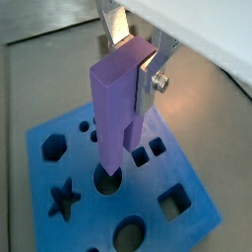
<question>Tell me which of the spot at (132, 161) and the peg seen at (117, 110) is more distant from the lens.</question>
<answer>The spot at (132, 161).</answer>
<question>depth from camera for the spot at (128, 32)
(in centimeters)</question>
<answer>13.6 cm.</answer>
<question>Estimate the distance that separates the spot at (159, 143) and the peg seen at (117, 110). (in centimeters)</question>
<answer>15.8 cm.</answer>
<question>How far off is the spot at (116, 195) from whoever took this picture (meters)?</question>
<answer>0.217 m.</answer>
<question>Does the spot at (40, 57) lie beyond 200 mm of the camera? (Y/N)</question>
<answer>Y.</answer>
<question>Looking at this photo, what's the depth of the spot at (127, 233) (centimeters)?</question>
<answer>23.6 cm.</answer>
